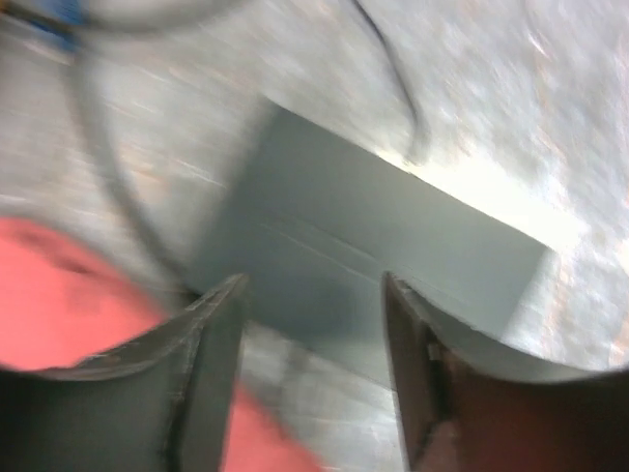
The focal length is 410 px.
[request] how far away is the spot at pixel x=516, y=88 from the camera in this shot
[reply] Along the camera's viewing axis, the spot at pixel x=516, y=88 is 23.5 cm out.
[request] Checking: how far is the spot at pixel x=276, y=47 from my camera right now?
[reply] The scene depth at the spot at pixel x=276, y=47 is 24.0 cm.
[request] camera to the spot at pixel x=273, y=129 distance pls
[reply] The distance between the camera and the spot at pixel x=273, y=129 comes out to 24.0 cm.
